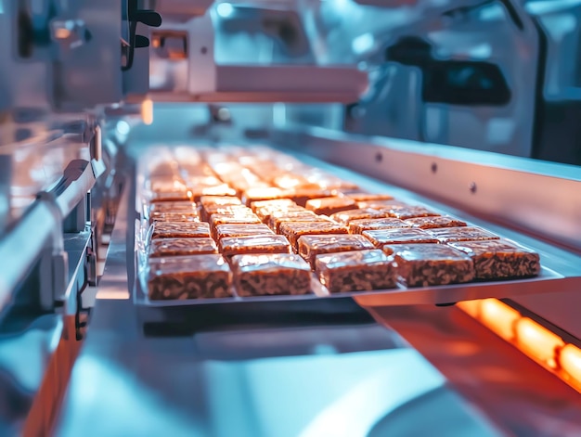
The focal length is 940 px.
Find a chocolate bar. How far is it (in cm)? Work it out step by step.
Pixel: (500, 259)
Edge pixels: (448, 244), (540, 267)
Size in pixels = √((540 − 448)² + (267 − 244)²) = 95 px
True size ≈ 4.4 cm
Distance from the camera = focal length × true size / size in pixels = 940 × 4.4 / 95 = 43.5 cm
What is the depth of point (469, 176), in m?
0.612
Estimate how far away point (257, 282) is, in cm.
41.4
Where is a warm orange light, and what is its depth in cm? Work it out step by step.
Pixel: (537, 341)
Edge pixels: (517, 322), (556, 362)
Size in pixels = √((556 − 517)² + (362 − 322)²) = 56 px
True size ≈ 2.9 cm
Distance from the camera = focal length × true size / size in pixels = 940 × 2.9 / 56 = 48.7 cm
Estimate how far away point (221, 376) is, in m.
0.379
